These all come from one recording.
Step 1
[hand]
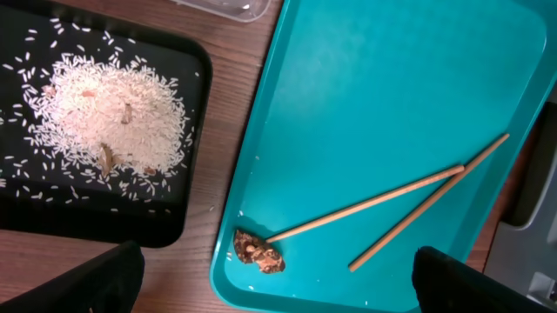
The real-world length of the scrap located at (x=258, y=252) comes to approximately six centimetres.
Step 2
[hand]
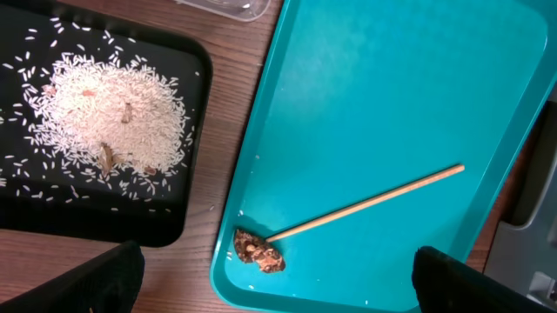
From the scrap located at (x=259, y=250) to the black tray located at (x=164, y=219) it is ten centimetres.
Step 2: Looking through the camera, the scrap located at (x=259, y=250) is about thirty centimetres away.
